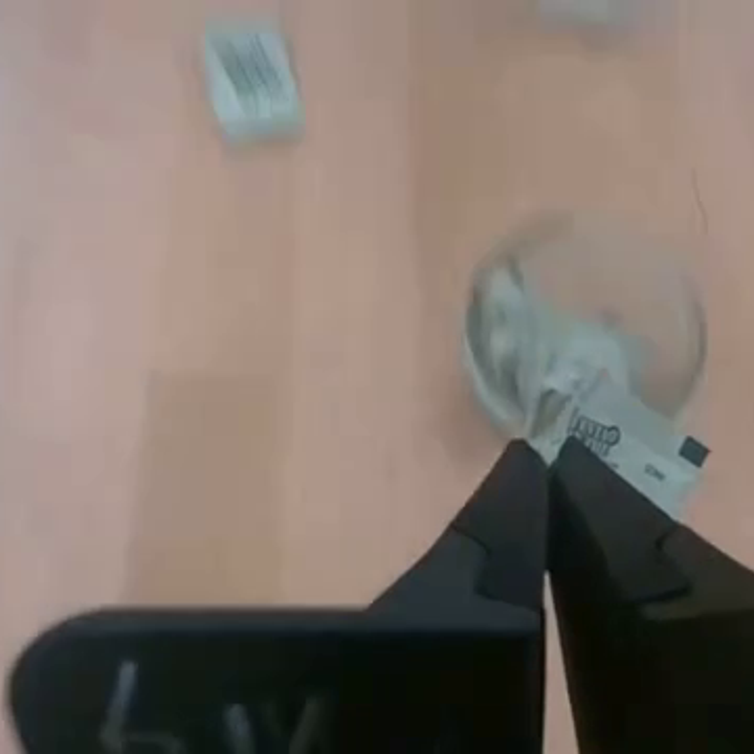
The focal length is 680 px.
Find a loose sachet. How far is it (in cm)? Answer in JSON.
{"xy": [248, 78], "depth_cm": 27.3}
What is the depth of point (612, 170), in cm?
26.9
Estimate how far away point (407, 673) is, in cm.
3.5
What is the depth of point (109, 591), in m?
0.200
